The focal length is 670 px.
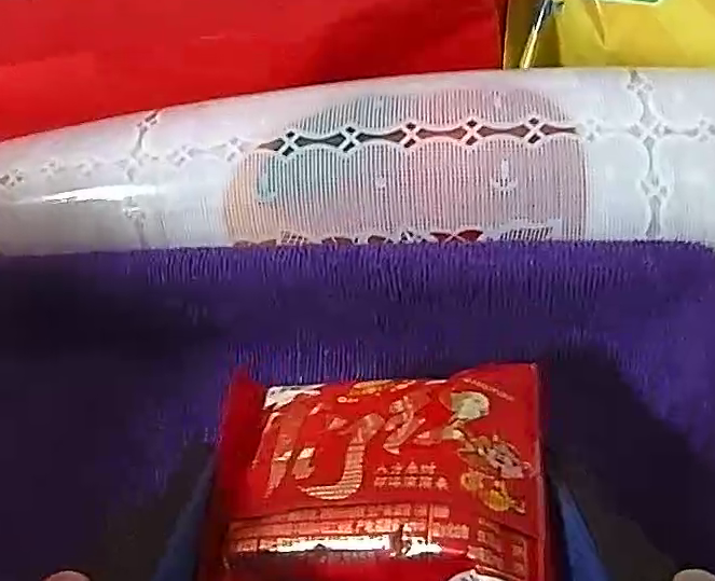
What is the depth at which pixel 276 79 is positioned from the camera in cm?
18.1

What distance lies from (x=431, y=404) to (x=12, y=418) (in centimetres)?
13.0

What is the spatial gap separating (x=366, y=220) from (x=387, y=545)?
0.077 m

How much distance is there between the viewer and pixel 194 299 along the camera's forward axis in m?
0.155

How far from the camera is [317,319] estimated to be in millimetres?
151

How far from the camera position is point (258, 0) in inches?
6.29

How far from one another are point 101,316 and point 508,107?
0.113 metres

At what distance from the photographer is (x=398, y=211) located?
0.474ft

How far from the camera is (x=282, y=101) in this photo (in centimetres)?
15.7

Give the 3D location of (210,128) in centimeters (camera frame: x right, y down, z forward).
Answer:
(-3.6, -3.9, 15.7)

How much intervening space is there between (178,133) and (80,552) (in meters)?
0.109

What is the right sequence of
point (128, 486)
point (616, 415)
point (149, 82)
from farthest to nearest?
point (149, 82) → point (128, 486) → point (616, 415)

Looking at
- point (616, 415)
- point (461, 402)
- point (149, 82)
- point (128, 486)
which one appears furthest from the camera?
point (149, 82)

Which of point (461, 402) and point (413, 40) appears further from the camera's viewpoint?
point (413, 40)

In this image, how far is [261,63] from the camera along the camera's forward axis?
0.582 feet

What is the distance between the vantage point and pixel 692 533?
4.51 inches

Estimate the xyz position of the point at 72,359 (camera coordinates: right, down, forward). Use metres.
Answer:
(-0.079, 0.019, 0.173)

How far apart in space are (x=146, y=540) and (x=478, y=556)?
0.151 ft

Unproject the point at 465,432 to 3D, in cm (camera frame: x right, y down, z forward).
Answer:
(1.7, 2.2, 10.1)

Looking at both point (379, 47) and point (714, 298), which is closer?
point (714, 298)

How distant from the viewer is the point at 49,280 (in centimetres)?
16.3

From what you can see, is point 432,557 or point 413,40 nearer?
point 432,557

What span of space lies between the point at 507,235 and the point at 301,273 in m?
0.046
